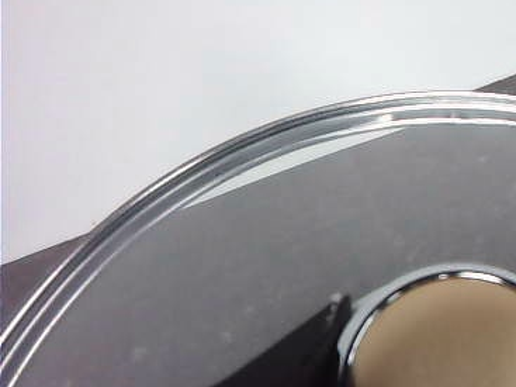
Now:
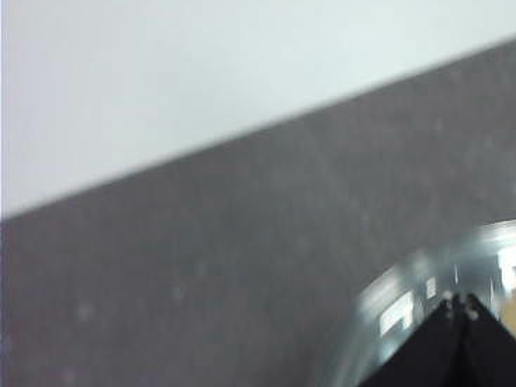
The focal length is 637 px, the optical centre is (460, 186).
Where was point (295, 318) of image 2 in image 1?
hidden
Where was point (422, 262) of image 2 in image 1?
hidden
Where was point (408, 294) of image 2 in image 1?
hidden
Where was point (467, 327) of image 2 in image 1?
on the gripper
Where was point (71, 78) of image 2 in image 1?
[124, 119]
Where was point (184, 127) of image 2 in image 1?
hidden
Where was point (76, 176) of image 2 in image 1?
hidden
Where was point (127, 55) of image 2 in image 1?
[178, 95]
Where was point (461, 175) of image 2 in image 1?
[507, 213]
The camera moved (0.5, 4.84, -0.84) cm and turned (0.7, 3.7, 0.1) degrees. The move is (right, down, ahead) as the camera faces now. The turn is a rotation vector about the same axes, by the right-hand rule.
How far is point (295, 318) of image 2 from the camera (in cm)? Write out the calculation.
Same point in image 1: hidden, so can't triangulate
Depth by eye ≈ 55.2 cm
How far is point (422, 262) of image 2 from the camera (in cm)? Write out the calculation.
Same point in image 1: hidden, so can't triangulate
Depth by eye ≈ 40.0 cm
